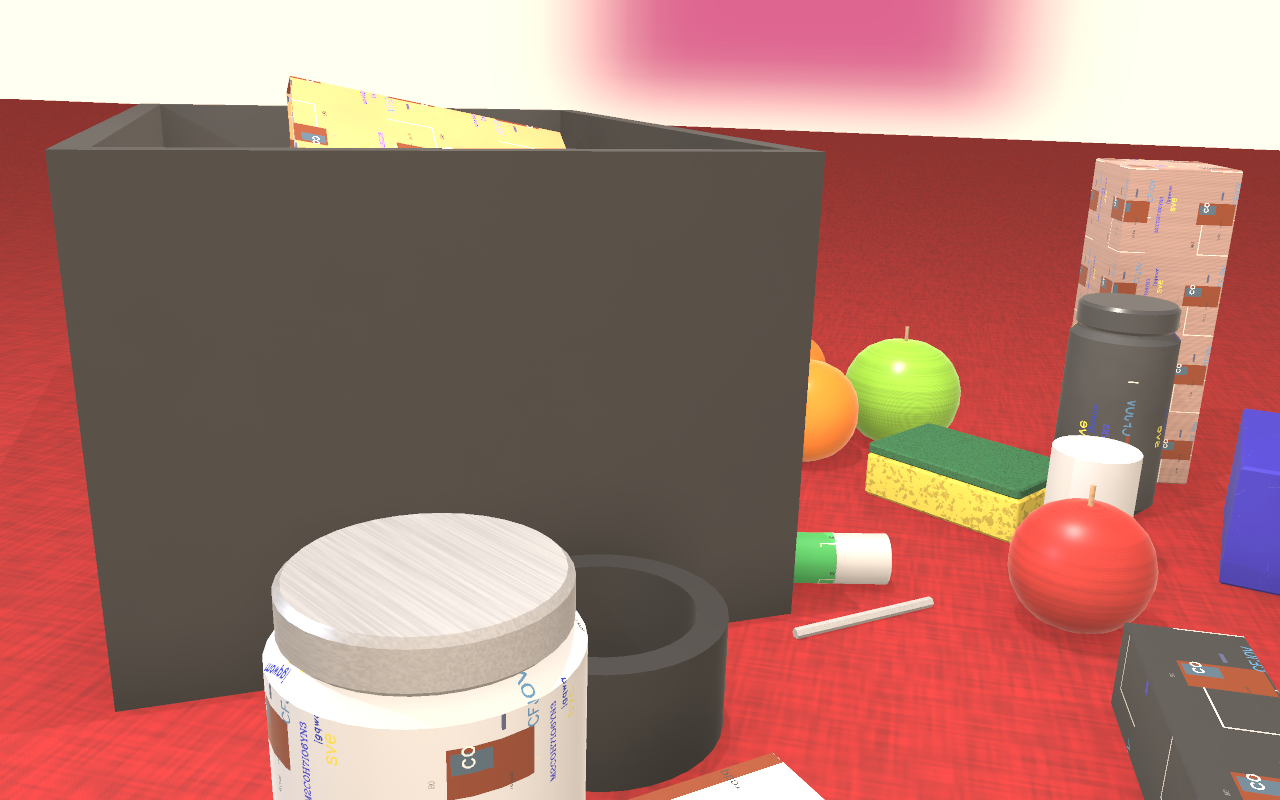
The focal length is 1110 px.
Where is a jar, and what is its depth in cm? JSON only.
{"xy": [1122, 376], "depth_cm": 63.9}
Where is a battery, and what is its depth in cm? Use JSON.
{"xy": [842, 558], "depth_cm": 55.7}
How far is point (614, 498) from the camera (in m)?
0.489
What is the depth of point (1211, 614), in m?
0.550
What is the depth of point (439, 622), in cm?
25.1
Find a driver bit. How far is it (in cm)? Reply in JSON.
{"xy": [862, 617], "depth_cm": 52.9}
